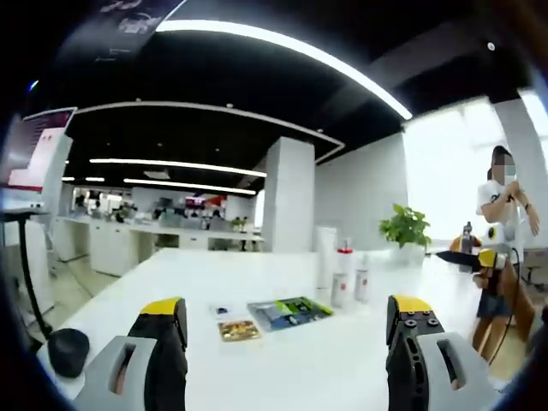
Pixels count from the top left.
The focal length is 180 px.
If you stretched a string from the smooth white counter at pixel <282, 360> straight to the surface at <243, 96>, how long would it be? Round it.
Looks like 2.9 m.
What is the distance between the camera and the surface at <329, 321>? Round it.
Close to 0.3 m.
depth from camera for the smooth white counter at pixel <282, 360>
Round it.
About 0.2 m from the camera.
Work out how far the glossy green leaflet at pixel <289, 312> is from the camera's viewpoint. Round it.
About 0.3 m.
Camera distance of the surface at <150, 180>? Round it.
Estimated at 4.6 m.
